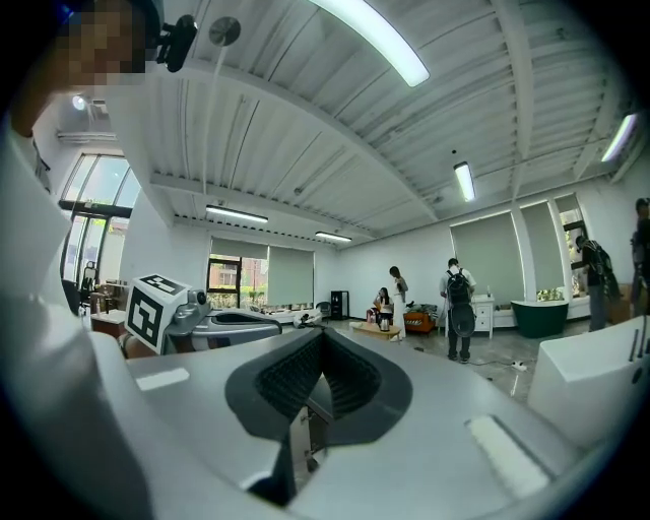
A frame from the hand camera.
Seen from the camera, which is farther off, the point at (429, 314) or the point at (272, 253)?
The point at (272, 253) is more distant.
Seen from the camera, which is farther off, the point at (454, 147) or the point at (381, 232)?
The point at (381, 232) is more distant.
Seen from the camera, which is farther off, the point at (409, 225) or the point at (340, 188)?
The point at (409, 225) is more distant.
Along the viewing direction, how far away is the point at (256, 247)? (in m)
4.64 m.
